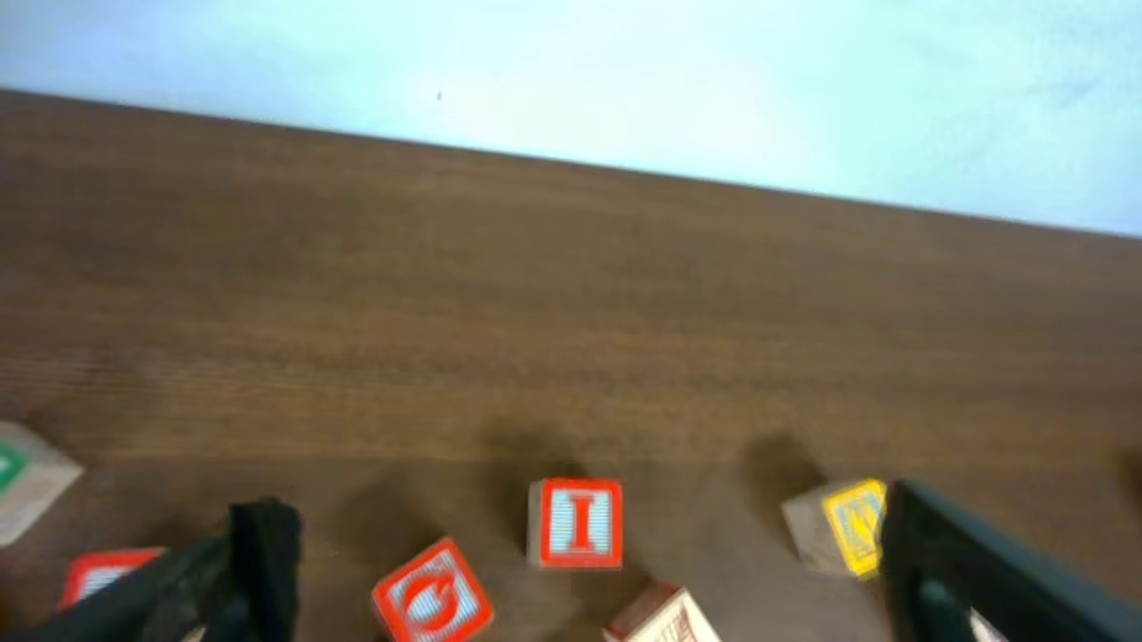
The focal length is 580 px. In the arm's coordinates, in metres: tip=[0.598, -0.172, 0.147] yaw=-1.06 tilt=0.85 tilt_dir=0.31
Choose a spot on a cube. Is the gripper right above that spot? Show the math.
Cube: pixel (573, 505)
Going straight down, the gripper lands at: (484, 537)
Error right in the image ~ 0.028 m
Error up in the image ~ 0.011 m
Image right, in the arm's axes = (cos(yaw), sin(yaw)) = (cos(-1.06), sin(-1.06)) = (0.489, -0.872)
Image up, in the arm's axes = (-sin(yaw), cos(yaw)) = (0.872, 0.489)
Move = error right * image right + error up * image up = 0.028 * (0.489, -0.872) + 0.011 * (0.872, 0.489) = (0.023, -0.019) m
Target = tip + move = (0.598, -0.172) + (0.023, -0.019) = (0.621, -0.191) m
Distance to move = sqrt(0.023**2 + (-0.019)**2) = 0.030 m
Lined up (within 0.02 m)? 0.030 >= 0.02, so no
